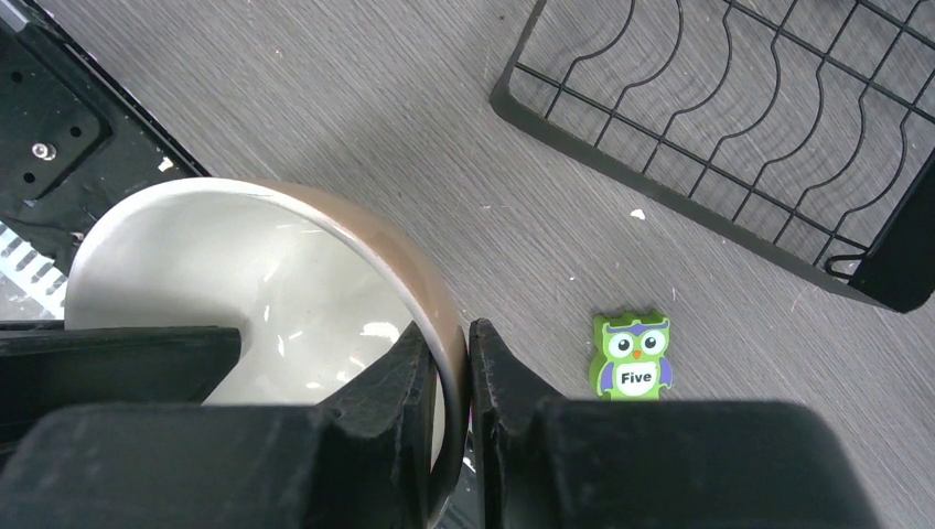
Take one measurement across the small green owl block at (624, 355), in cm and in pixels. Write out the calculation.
Actual span ≈ 4.5 cm
Edges: (597, 355), (663, 355)
Apparent span = 663 - 597 = 66 px
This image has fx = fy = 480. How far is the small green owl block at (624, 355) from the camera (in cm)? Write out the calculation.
Distance = focal length * actual span / apparent span = 480 * 4.5 / 66 = 32.7 cm
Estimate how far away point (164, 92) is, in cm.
28.7
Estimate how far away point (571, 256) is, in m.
0.33
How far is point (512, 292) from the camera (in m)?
0.33
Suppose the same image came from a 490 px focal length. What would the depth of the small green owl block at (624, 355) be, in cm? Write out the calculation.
Distance = focal length * actual span / apparent span = 490 * 4.5 / 66 = 33.4 cm
